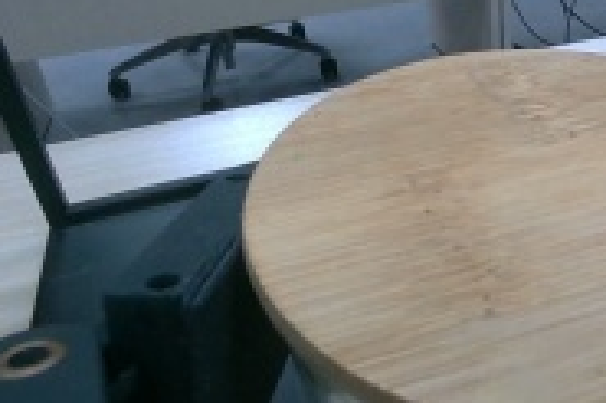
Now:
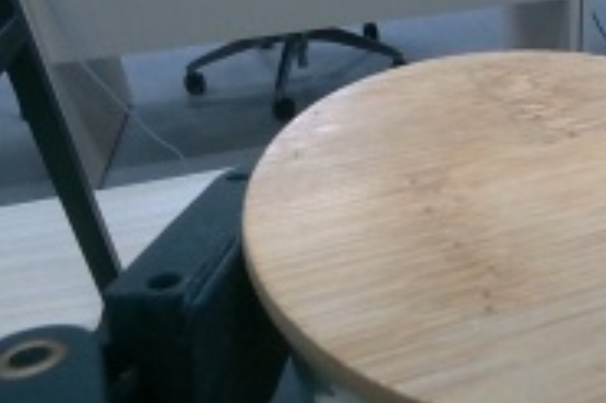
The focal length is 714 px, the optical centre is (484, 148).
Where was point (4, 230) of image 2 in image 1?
out of view
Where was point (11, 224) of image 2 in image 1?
out of view
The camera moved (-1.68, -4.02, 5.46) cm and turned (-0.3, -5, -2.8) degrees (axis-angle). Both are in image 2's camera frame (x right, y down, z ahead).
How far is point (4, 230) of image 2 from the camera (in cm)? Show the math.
In image 1: out of view, so can't triangulate
Estimated depth ~ 37.9 cm
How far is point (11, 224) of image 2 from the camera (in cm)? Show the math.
In image 1: out of view, so can't triangulate
Estimated depth ~ 38.5 cm
